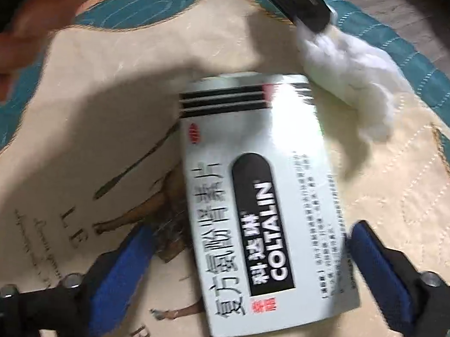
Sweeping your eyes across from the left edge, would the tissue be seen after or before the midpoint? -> after
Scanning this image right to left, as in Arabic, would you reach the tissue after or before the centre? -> before
